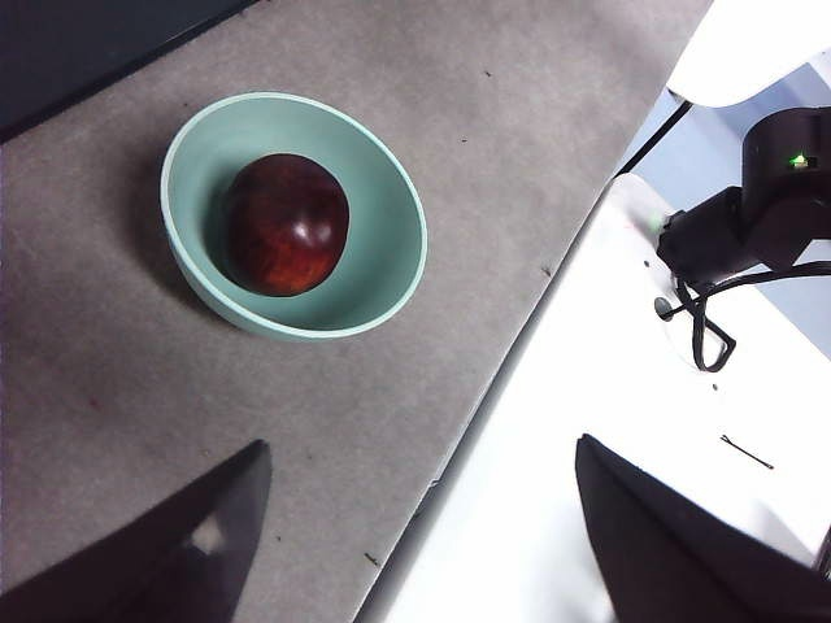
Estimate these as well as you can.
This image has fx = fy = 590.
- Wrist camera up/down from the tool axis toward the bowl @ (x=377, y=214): up
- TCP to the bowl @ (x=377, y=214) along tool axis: 20.5 cm
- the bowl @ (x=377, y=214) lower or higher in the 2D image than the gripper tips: higher
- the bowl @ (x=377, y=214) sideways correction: 2.6 cm left
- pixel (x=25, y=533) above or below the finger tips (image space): below
